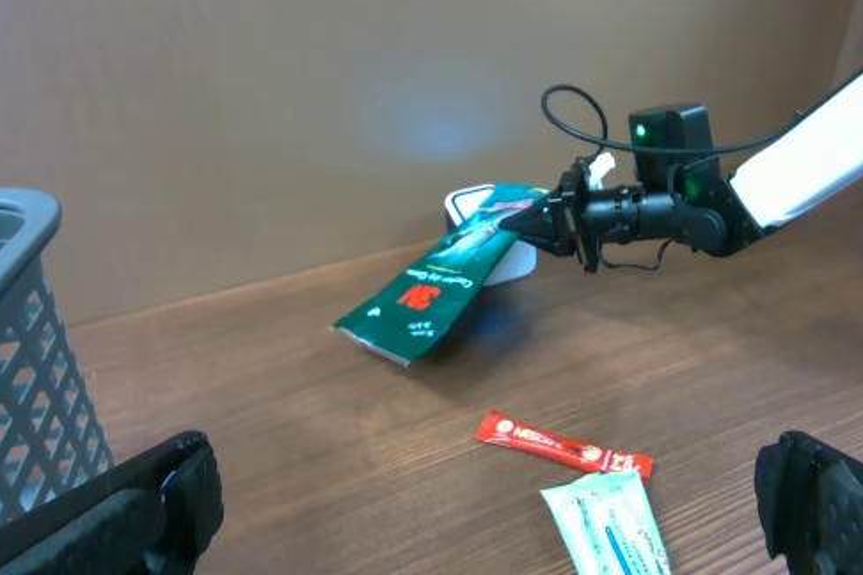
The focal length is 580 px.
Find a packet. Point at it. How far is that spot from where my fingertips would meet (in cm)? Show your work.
Where the fingertips would meet: at (490, 460), depth ≈ 9.5 cm
Packet: at (599, 506), depth ≈ 43.5 cm
Ahead = object depth - fingertip depth = 43.5 - 9.5 = 34.0 cm
Right of the fingertips ≈ 7.9 cm
Down from the fingertips ≈ 15.5 cm
Distance = sqrt(ahead^2 + right^2 + down^2) = sqrt(34.0^2 + 7.9^2 + 15.5^2) = 38.2 cm
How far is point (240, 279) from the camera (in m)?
0.758
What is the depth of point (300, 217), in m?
0.751
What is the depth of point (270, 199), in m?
0.723
